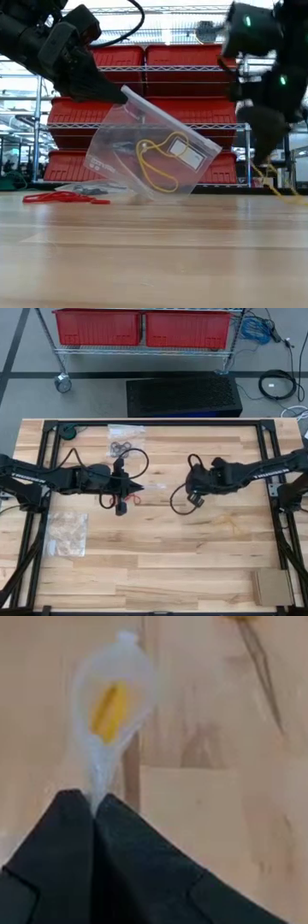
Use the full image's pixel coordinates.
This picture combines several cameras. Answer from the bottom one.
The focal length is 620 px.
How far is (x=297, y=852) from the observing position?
0.920 feet

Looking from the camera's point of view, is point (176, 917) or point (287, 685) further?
point (287, 685)

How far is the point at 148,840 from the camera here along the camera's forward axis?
8.7 cm

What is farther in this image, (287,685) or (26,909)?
(287,685)

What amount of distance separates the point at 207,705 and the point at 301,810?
7.2 centimetres

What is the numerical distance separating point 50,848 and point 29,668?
0.876ft

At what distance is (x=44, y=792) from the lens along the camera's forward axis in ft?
0.937

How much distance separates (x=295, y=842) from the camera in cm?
28.3

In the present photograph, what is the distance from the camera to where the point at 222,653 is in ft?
1.159

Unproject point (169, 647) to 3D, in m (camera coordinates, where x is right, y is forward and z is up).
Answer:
(0.008, 0.354, 0.069)

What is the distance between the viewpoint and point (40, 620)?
36.0 cm

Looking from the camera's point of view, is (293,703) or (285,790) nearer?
(285,790)

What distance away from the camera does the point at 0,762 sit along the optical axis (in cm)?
29.3

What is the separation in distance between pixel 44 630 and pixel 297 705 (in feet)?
0.476

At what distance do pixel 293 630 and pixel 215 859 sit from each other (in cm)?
16.2

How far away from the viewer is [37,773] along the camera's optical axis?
29.1 centimetres

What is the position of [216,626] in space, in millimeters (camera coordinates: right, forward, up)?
(35, 367, 83)
